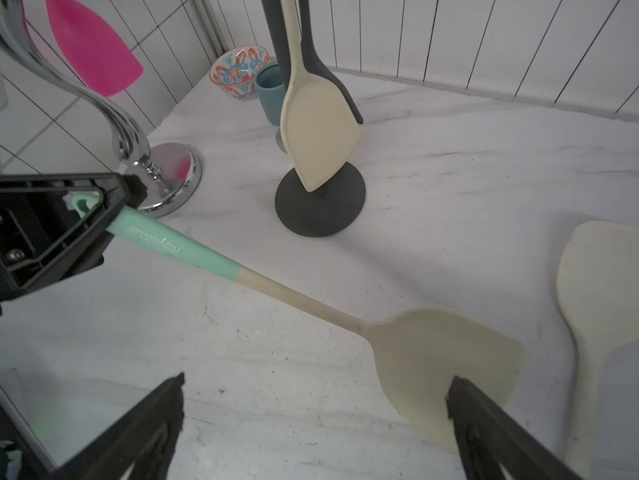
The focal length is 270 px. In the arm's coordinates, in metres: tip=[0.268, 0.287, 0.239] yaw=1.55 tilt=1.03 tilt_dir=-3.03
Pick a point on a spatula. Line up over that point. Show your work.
Spatula: pixel (625, 269)
Going straight down, the gripper lands at: (361, 408)
Error right in the image ~ 0.269 m
Error up in the image ~ 0.112 m
Image right, in the arm's axes = (cos(yaw), sin(yaw)) = (cos(1.55), sin(1.55)) = (0.021, 1.000)
Image up, in the arm's axes = (-sin(yaw), cos(yaw)) = (-1.000, 0.021)
Move = error right * image right + error up * image up = 0.269 * (0.021, 1.000) + 0.112 * (-1.000, 0.021) = (-0.106, 0.271) m
Target = tip + move = (0.268, 0.287) + (-0.106, 0.271) = (0.162, 0.558) m
Distance to move = sqrt((-0.106)**2 + 0.271**2) = 0.291 m
Already lined up (within 0.02 m)? 0.291 >= 0.02, so no
